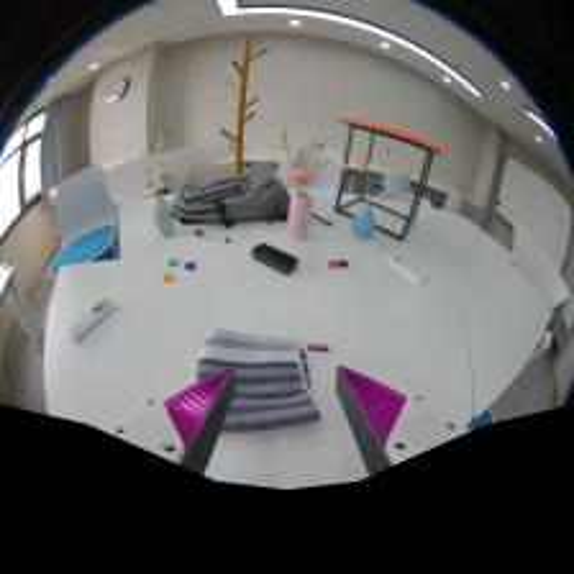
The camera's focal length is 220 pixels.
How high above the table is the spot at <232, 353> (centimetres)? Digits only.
1.8

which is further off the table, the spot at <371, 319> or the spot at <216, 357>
spot at <216, 357>

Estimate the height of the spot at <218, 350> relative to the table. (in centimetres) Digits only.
2.1

